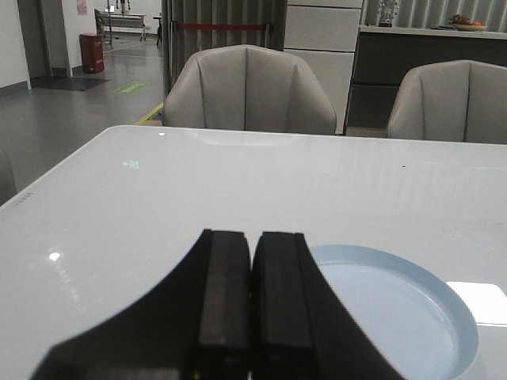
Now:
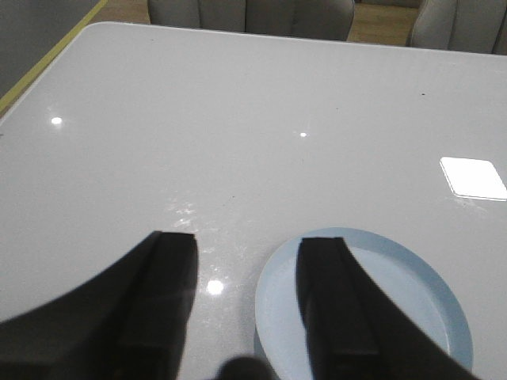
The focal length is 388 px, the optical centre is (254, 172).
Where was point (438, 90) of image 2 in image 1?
[417, 164]
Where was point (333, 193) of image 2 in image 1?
[330, 229]
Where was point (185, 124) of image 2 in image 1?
[194, 186]
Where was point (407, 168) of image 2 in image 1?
[397, 212]
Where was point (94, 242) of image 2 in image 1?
[110, 264]
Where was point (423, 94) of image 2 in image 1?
[404, 166]
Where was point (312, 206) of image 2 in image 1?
[312, 238]
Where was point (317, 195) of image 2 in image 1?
[316, 230]
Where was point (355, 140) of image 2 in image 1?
[347, 195]
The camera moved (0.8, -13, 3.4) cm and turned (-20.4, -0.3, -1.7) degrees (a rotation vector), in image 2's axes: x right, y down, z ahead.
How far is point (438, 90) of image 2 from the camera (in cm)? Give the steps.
Same point in image 1: (417, 164)
Lens distortion: small
Corrected for the turn = (417, 164) rotated by (20.4, 0.3, 1.7) degrees = (434, 24)
Parallax in y = 24 − 90 = -66 px
Pixels from centre = 24 − 172 = -148 px
Depth = (focal length × move down − pixels from centre × move ahead) ÷ parallax = (388 × (-13) − (-148) × 3.4) ÷ (-66) = (-5044 − (-503.2)) ÷ (-66) = -4540.8 ÷ (-66) = 68.8 cm
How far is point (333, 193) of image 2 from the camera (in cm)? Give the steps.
Same point in image 1: (330, 229)
Lens distortion: small
Corrected for the turn = (330, 229) rotated by (20.4, 0.3, 1.7) degrees = (333, 92)
Parallax in y = 92 − 193 = -101 px
Pixels from centre = 92 − 172 = -80 px
Depth = (focal length × move down − pixels from centre × move ahead) ÷ parallax = (388 × (-13) − (-80) × 3.4) ÷ (-101) = (-5044 − (-272)) ÷ (-101) = -4772 ÷ (-101) = 47.2 cm
